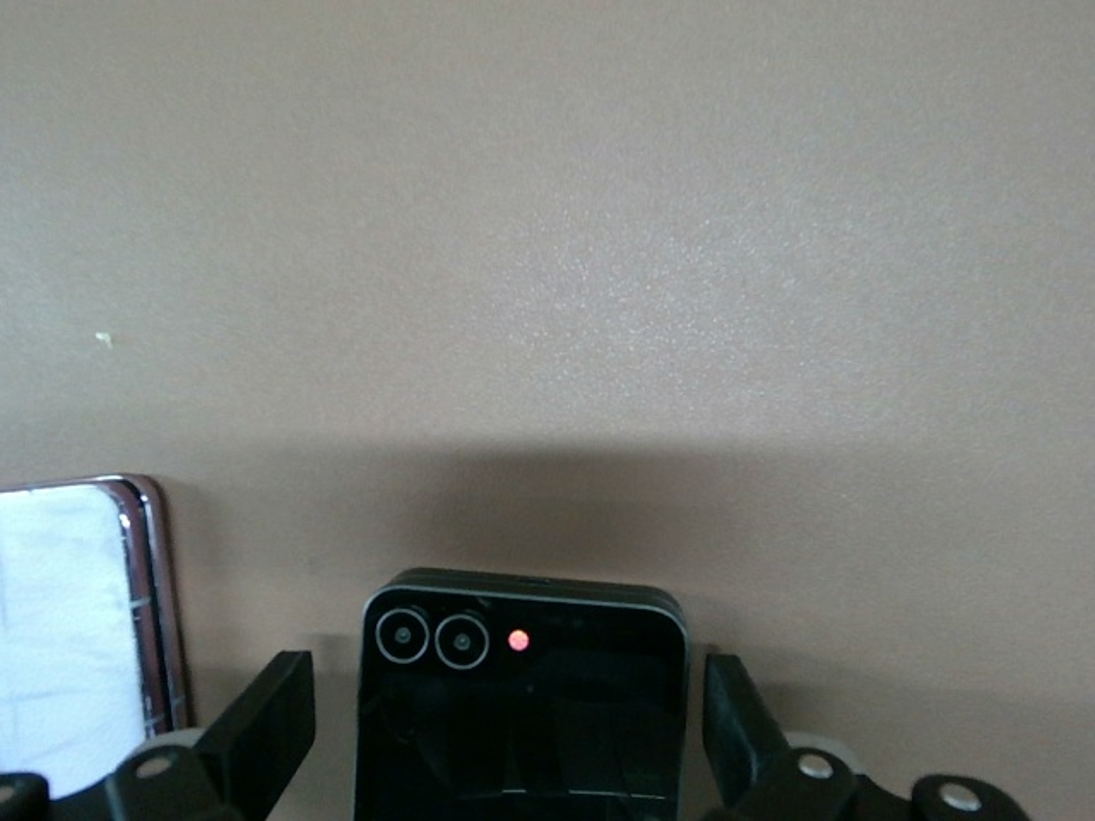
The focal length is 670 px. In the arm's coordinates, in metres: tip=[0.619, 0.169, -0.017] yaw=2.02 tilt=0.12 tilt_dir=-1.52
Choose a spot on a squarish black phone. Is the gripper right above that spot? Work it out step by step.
Squarish black phone: pixel (522, 702)
Where the gripper would land: (511, 668)
Error right in the picture: about 0.007 m
Error up in the picture: about 0.002 m
Picture right, in the arm's axes = (cos(yaw), sin(yaw)) = (cos(2.02), sin(2.02)) = (-0.434, 0.901)
Picture up, in the arm's axes = (-sin(yaw), cos(yaw)) = (-0.901, -0.434)
Move = error right * picture right + error up * picture up = 0.007 * (-0.434, 0.901) + 0.002 * (-0.901, -0.434) = (-0.005, 0.005) m
New position = tip + move = (0.619, 0.169) + (-0.005, 0.005) = (0.614, 0.174) m
Length of the move = sqrt((-0.005)^2 + 0.005^2) = 0.007 m
Lined up (within 0.02 m)? 0.007 < 0.02, so yes
